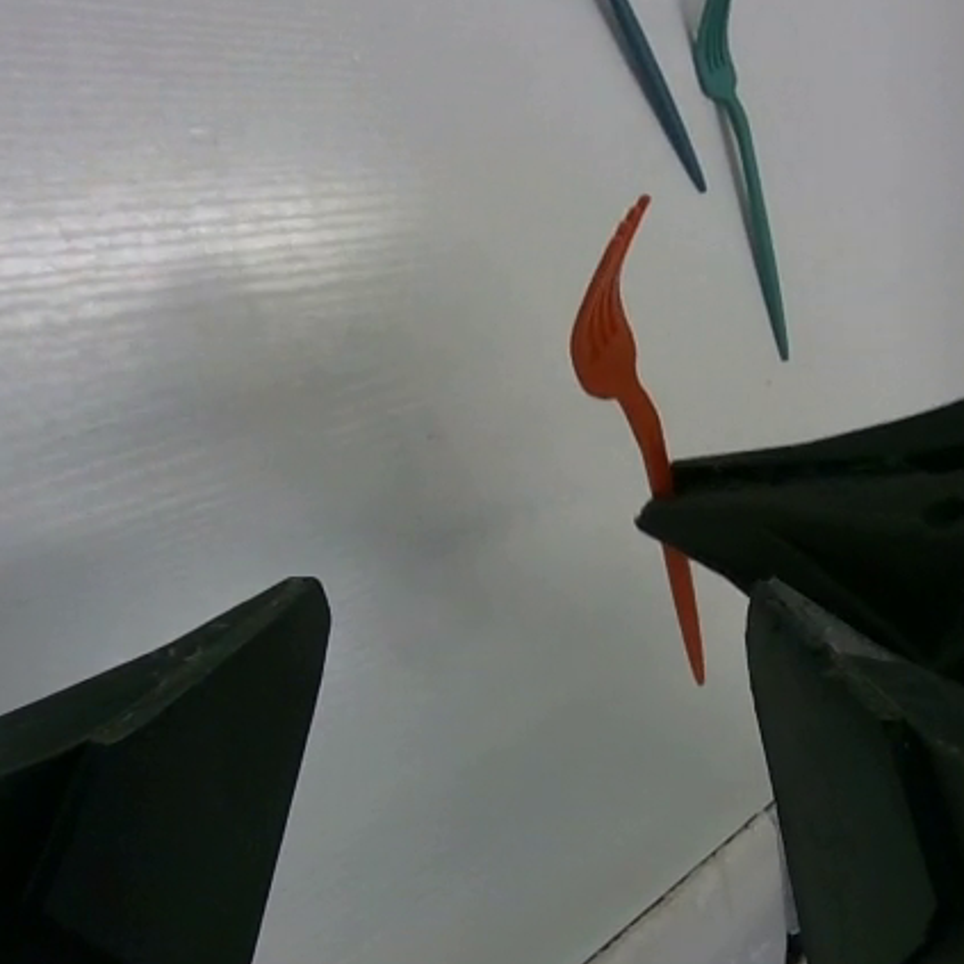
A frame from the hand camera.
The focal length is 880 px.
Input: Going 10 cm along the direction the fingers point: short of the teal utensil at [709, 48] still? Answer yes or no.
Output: Yes.
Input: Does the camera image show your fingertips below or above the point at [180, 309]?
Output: Below.
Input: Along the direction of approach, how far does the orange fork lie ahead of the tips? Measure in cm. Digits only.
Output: 6.4
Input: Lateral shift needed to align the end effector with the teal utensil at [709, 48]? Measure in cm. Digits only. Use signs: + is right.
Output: 7.1
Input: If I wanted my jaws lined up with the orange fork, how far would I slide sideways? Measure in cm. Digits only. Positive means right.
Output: 1.6
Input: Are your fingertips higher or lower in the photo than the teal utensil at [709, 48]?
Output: Lower.
